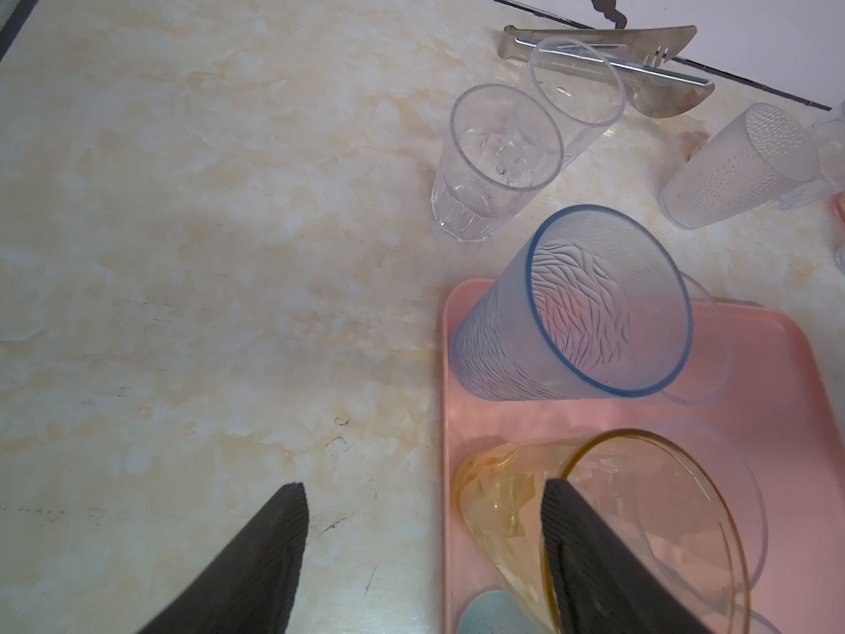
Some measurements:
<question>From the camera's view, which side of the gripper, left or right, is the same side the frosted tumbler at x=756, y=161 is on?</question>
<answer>Right</answer>
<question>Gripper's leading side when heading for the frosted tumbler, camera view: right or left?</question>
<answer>Right</answer>
